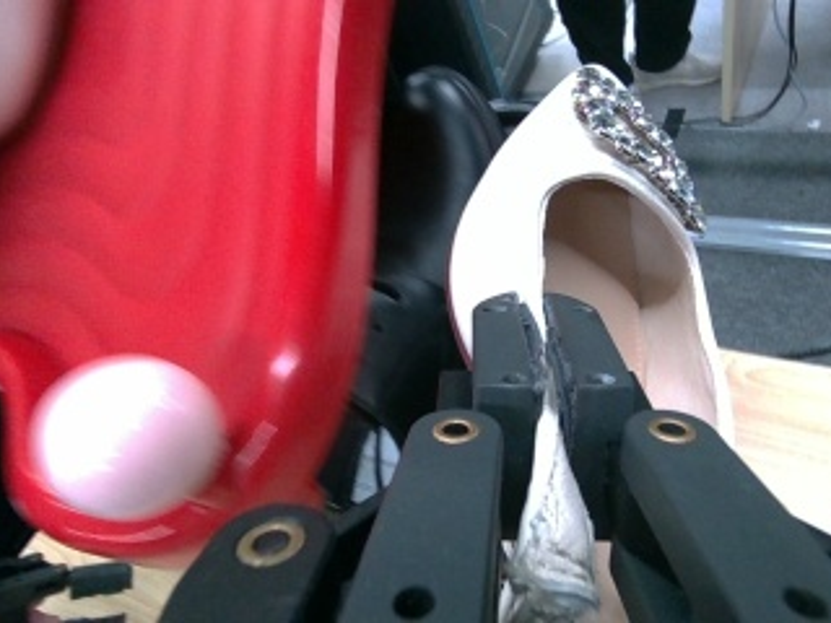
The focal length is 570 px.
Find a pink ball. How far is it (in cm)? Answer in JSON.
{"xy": [128, 434], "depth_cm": 10.6}
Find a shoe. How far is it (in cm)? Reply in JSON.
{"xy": [697, 71], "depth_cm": 160.5}
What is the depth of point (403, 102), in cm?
31.9
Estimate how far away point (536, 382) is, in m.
0.085
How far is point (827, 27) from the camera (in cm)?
160.1
